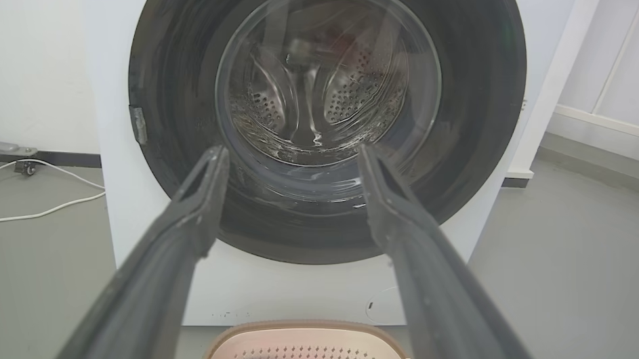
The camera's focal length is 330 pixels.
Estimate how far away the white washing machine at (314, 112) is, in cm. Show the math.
Physical size ≈ 55.2 cm
Opposite edges: (97, 112), (524, 112)
Size in pixels = 524 − 97 = 427 px
Depth = focal length × physical size / size in pixels = 330 × 55.2 / 427 = 42.7 cm
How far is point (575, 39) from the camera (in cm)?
107.1
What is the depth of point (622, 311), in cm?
78.0
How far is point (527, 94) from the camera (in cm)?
46.4
